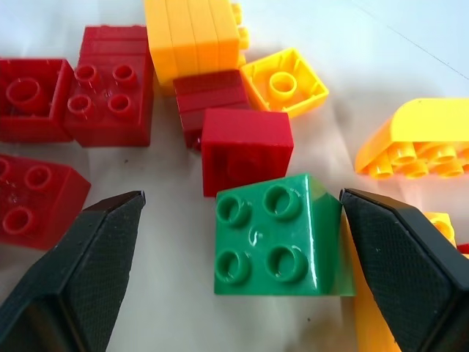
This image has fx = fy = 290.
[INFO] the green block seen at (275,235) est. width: 1.6 inches
